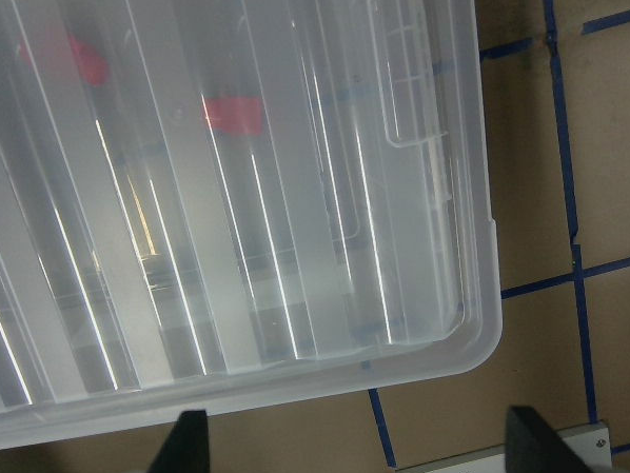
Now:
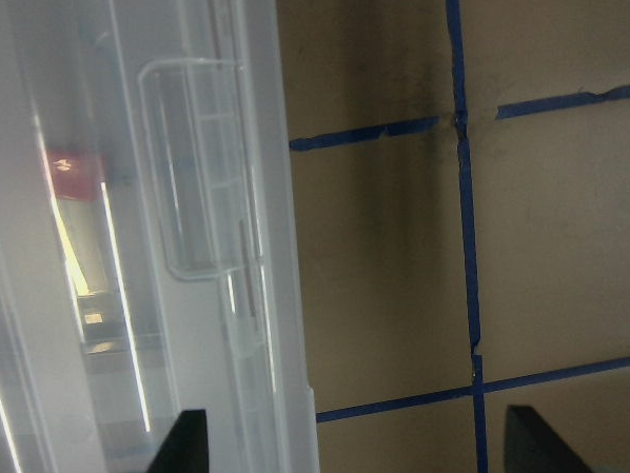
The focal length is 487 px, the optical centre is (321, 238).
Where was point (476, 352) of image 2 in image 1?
[575, 242]
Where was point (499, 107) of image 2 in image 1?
[584, 24]
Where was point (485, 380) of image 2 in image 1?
[583, 267]
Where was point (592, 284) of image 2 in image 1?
out of view
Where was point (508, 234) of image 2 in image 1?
[597, 134]
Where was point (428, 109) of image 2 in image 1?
[523, 32]
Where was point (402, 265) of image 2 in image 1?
[508, 171]
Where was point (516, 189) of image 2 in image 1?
[603, 94]
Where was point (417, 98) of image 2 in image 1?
[514, 23]
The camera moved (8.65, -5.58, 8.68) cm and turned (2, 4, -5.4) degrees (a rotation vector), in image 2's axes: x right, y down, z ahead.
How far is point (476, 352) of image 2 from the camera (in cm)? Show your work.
In image 1: (575, 242)
Lens distortion: small
With the camera's turn undone = (575, 242) rotated by (-2, -4, 5.4) degrees = (531, 280)
Disparity in y = 280 − 352 = -72 px
Pixels from centre = 280 − 238 = 42 px
Depth = (focal length × move down − pixels from centre × move ahead) ÷ disparity = (487 × (-5.58) − 42 × 8.68) ÷ (-72) = (-2717.46 − 364.56) ÷ (-72) = -3082.02 ÷ (-72) = 42.8 cm
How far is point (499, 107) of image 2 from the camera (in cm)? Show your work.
In image 1: (584, 24)
Lens distortion: small
With the camera's turn undone = (584, 24) rotated by (-2, -4, 5.4) degrees = (556, 74)
Disparity in x = 556 − 499 = 57 px
Pixels from centre = 556 − 321 = 235 px
Depth = (focal length × move right − pixels from centre × move ahead) ÷ disparity = (487 × 8.65 − 235 × 8.68) ÷ 57 = (4212.55 − 2039.8) ÷ 57 = 2172.75 ÷ 57 = 38.1 cm
